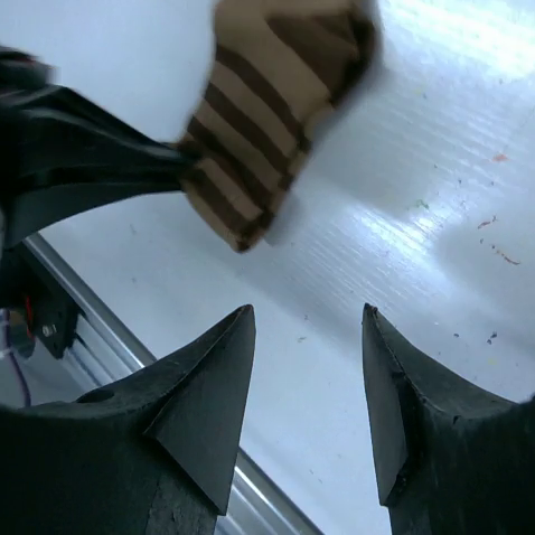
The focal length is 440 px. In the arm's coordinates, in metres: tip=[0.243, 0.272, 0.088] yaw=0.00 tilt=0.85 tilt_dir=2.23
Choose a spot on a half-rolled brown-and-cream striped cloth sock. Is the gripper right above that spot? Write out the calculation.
Half-rolled brown-and-cream striped cloth sock: at (292, 54)
Going straight down, the gripper lands at: (406, 272)
Gap right in the image ≈ -0.056 m
Gap up in the image ≈ 0.102 m
Image right, in the arm's axes = (cos(yaw), sin(yaw)) = (cos(0.00), sin(0.00)) = (1.000, 0.000)
Image up, in the arm's axes = (-sin(yaw), cos(yaw)) = (0.000, 1.000)
Move = gap right × image right + gap up × image up = -0.056 × (1.000, 0.000) + 0.102 × (0.000, 1.000) = (-0.056, 0.102) m
Target = tip + move = (0.243, 0.272) + (-0.056, 0.102) = (0.187, 0.374) m
Length of the move = √((-0.056)² + 0.102²) = 0.116 m
Lined up (within 0.02 m)? 0.116 ≥ 0.02, so no
